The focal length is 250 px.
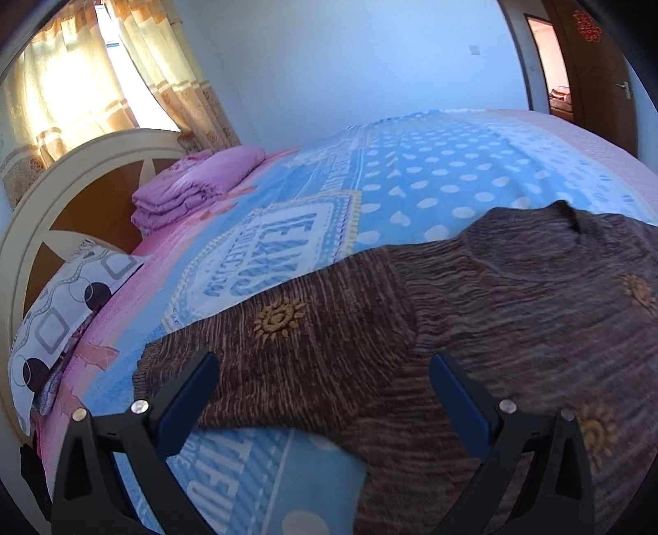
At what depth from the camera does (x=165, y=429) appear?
0.186 feet

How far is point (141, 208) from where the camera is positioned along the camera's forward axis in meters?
0.801

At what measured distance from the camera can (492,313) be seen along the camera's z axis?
0.511ft

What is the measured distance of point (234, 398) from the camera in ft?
0.573

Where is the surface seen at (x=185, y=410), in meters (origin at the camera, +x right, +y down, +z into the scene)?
(-0.048, 0.045, 0.071)

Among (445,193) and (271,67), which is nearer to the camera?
(445,193)

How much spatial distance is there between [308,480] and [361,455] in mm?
38

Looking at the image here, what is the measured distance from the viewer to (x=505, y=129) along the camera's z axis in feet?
1.549

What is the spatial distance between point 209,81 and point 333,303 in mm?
1994

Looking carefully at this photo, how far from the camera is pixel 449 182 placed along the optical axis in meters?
0.339

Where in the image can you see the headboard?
[45, 214]

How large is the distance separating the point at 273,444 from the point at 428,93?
2193mm

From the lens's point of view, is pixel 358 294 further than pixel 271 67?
No

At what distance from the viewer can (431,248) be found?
0.238 meters

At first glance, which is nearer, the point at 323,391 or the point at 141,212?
the point at 323,391

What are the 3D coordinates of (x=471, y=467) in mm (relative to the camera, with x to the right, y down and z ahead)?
(83, 102, 92)

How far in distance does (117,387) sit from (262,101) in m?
2.238

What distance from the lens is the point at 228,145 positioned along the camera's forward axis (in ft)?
4.592
